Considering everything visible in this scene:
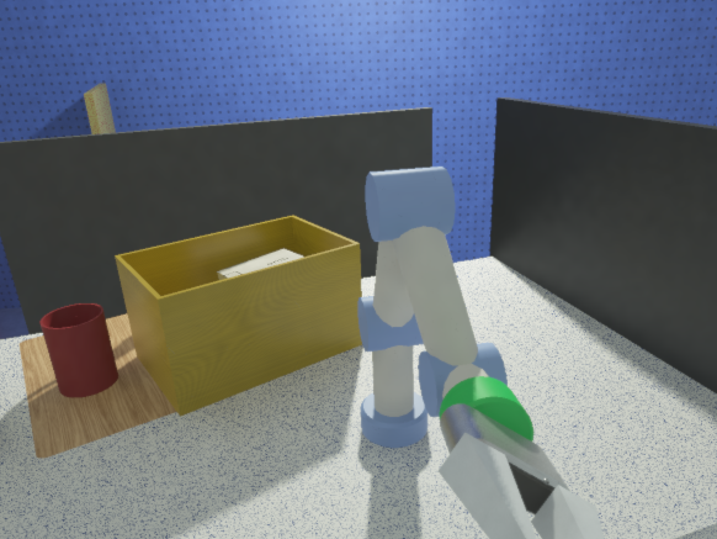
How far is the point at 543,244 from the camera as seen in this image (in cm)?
105.9

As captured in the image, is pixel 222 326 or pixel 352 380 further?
pixel 352 380

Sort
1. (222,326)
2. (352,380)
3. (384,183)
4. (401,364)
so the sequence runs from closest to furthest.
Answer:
1. (384,183)
2. (401,364)
3. (222,326)
4. (352,380)

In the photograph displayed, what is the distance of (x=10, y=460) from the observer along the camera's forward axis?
686mm

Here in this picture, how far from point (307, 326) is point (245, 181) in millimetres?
639

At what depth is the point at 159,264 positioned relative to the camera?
879 millimetres

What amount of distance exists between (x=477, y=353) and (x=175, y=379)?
15.89 inches

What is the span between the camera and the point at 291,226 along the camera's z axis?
39.25 inches

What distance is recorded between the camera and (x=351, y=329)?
0.886m

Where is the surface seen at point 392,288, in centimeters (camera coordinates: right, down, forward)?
(3.4, 1.9, 57.8)

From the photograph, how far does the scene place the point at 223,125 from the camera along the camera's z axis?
4.290ft

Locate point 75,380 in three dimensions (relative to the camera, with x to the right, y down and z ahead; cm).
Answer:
(-39.2, 15.4, 79.3)

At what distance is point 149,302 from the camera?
28.71 inches

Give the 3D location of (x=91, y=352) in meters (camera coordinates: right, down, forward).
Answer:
(-0.368, 0.114, 0.791)

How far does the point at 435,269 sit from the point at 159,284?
534mm

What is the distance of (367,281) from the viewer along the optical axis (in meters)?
1.145

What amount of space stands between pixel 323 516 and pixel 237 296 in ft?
0.987

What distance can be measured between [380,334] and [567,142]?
54.4 cm

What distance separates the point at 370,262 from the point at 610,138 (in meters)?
0.794

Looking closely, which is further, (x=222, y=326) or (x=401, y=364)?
(x=222, y=326)

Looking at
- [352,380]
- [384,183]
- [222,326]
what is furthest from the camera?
[352,380]

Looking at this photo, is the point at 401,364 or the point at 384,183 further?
the point at 401,364

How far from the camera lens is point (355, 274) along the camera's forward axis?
859 mm
